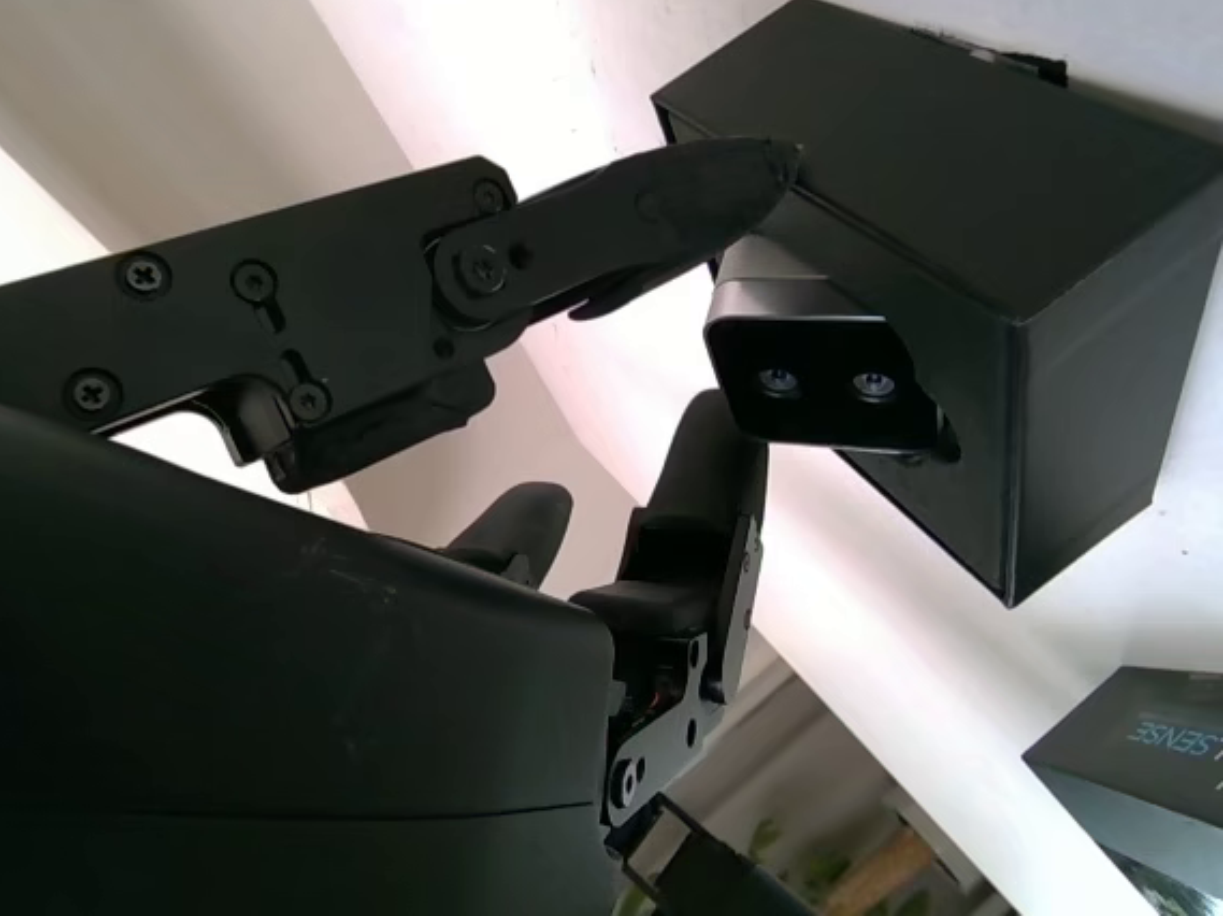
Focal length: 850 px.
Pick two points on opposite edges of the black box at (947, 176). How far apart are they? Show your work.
Real size ≈ 10.6 cm
Endpoints: (833, 7), (1154, 483)
Apparent size = sqrt((1154 - 833)^2 + (483 - 7)^2) = 574 px
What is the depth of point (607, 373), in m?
0.582
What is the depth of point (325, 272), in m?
0.085
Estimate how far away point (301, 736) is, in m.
0.060
